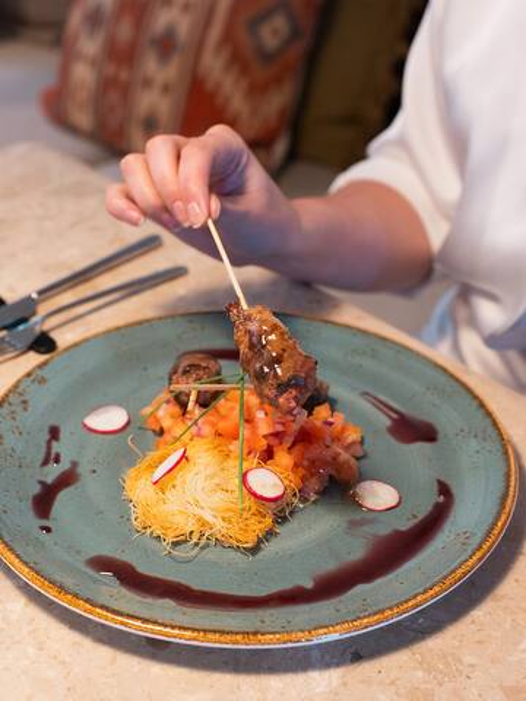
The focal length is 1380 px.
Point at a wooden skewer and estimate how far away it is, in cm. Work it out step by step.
Location: (227, 263)
Edge pixels: (208, 218), (246, 308)
Span in the image = sqrt((246 - 208)^2 + (308 - 218)^2) = 98 px
Physical span: about 5.3 cm
Depth = focal length * physical span / span in the image = 1380 * 5.3 / 98 = 74.6 cm
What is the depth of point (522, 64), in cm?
89.2
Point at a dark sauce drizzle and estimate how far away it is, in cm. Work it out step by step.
Location: (294, 596)
Edge pixels: (89, 567), (437, 532)
Span in the image = sqrt((437 - 89)^2 + (567 - 532)^2) = 350 px
Physical span: about 16.4 cm
Depth = focal length * physical span / span in the image = 1380 * 16.4 / 350 = 64.7 cm
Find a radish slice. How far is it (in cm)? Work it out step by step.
Location: (376, 495)
Edge pixels: (351, 491), (399, 500)
Span in the image = sqrt((399 - 351)^2 + (500 - 491)^2) = 49 px
Physical span: about 2.5 cm
Depth = focal length * physical span / span in the image = 1380 * 2.5 / 49 = 70.4 cm
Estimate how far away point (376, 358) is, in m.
0.81
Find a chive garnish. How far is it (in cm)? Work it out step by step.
Location: (241, 438)
Edge pixels: (240, 510), (241, 374)
Span in the image = sqrt((241 - 240)^2 + (510 - 374)^2) = 136 px
Physical span: about 7.0 cm
Depth = focal length * physical span / span in the image = 1380 * 7.0 / 136 = 71.0 cm
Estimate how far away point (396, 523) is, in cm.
68.5
